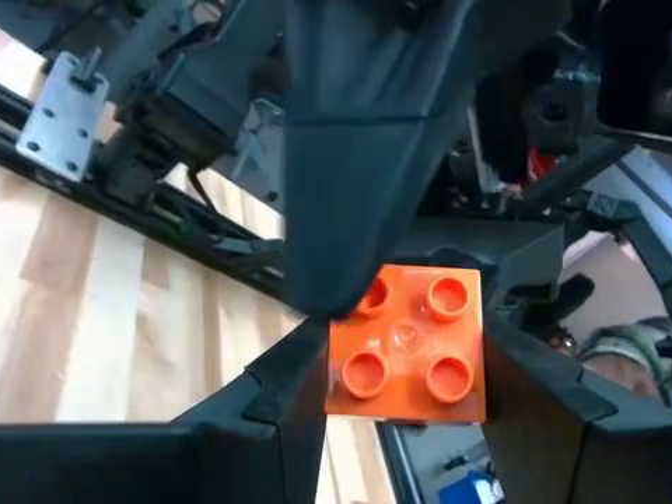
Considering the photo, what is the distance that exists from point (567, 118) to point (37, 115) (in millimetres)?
424

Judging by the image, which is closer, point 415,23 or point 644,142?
point 415,23

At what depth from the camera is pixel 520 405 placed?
75 mm

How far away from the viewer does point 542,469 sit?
0.069 m

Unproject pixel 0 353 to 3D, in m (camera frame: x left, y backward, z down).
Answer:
(0.205, -0.283, 0.062)

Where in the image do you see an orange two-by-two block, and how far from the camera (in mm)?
[408, 349], 90 mm

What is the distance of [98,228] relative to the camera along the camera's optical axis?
40.4cm

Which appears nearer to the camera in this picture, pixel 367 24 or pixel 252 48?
pixel 367 24

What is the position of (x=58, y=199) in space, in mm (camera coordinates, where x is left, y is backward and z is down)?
(235, -391, -44)

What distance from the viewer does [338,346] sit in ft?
0.300

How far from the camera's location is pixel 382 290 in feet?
0.309

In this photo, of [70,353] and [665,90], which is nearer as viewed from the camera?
[665,90]

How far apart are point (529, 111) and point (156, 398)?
1.073ft

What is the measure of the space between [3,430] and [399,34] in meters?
0.087

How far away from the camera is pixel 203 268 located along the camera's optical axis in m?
0.484

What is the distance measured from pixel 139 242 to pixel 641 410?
0.439 meters

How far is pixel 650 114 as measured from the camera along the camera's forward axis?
0.127m

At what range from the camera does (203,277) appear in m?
0.475
